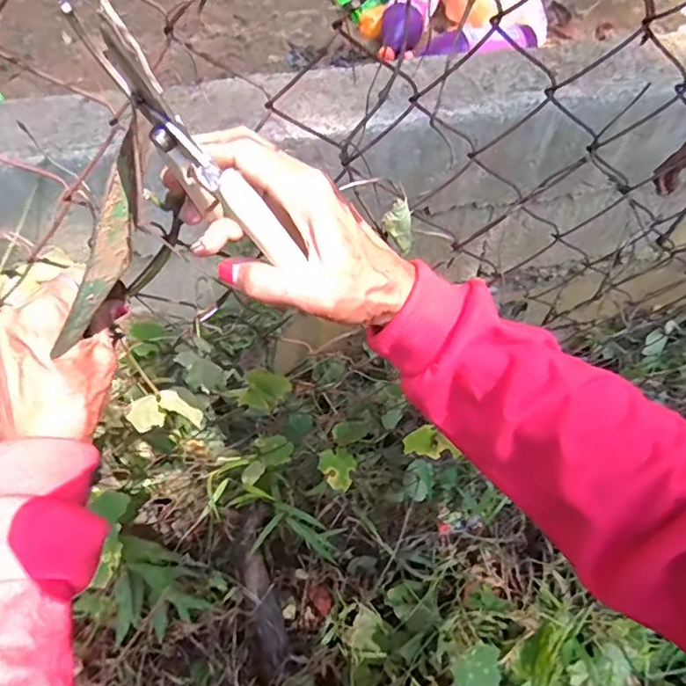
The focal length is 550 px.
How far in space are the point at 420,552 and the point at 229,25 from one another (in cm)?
112.5

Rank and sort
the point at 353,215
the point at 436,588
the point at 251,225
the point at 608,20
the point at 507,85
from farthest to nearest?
the point at 608,20 → the point at 436,588 → the point at 507,85 → the point at 353,215 → the point at 251,225

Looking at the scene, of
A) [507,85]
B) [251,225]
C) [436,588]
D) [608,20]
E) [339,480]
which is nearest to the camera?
[251,225]

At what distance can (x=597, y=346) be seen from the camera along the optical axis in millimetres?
1283

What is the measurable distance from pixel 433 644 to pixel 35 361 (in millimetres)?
893

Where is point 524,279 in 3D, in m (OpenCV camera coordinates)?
(0.370, -0.130, 1.125)

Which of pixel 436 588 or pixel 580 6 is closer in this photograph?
pixel 436 588

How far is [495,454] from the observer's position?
32.1cm

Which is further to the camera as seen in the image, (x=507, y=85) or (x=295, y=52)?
(x=295, y=52)

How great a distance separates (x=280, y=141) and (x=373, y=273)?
0.556 meters

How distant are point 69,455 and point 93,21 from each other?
108.9 centimetres

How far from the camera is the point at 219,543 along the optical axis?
2.903ft

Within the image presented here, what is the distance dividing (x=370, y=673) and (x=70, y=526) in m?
0.842

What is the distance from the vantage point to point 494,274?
108.9cm

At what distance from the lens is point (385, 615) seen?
103.3cm

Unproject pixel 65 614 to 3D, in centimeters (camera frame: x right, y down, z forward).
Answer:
(-12.8, 12.5, 25.5)

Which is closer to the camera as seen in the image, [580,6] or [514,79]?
[514,79]

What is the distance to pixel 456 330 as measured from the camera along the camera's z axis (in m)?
0.276

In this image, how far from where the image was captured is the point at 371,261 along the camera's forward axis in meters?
0.270

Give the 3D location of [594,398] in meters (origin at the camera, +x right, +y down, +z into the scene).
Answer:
(0.129, 0.029, 0.284)

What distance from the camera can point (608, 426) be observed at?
278mm

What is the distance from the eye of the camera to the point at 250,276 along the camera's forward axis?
249 millimetres

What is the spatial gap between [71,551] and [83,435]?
59 millimetres
